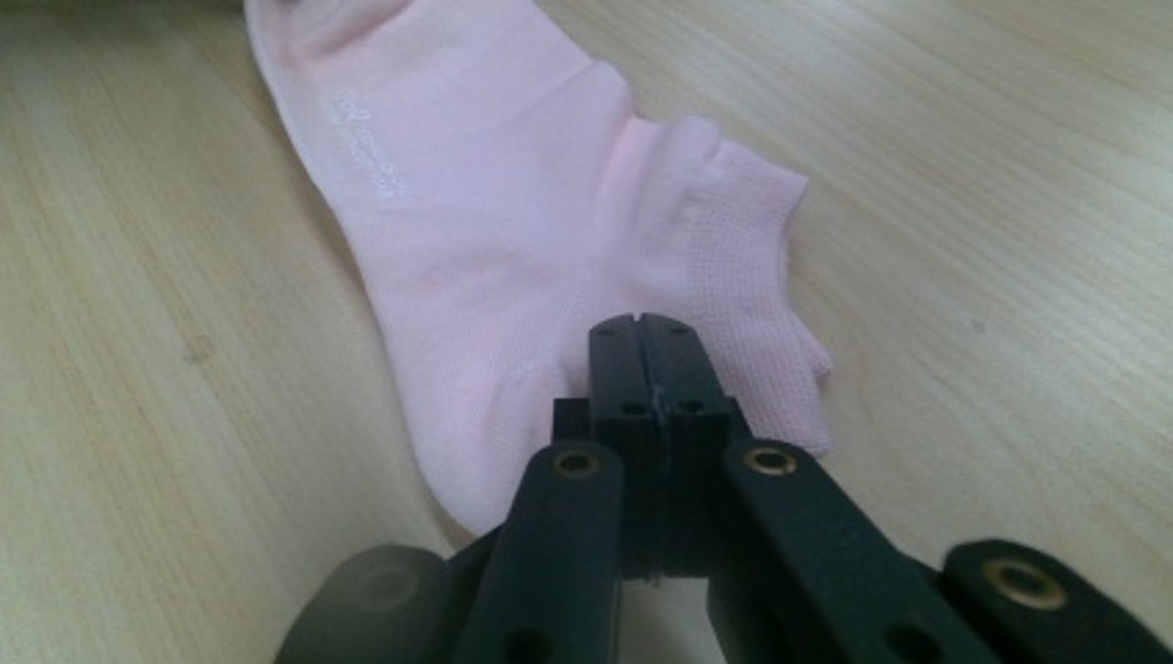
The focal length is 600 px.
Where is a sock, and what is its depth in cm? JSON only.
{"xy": [543, 214], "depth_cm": 12.1}
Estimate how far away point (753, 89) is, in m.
0.17
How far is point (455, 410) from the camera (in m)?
0.09
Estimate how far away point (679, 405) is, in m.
0.08
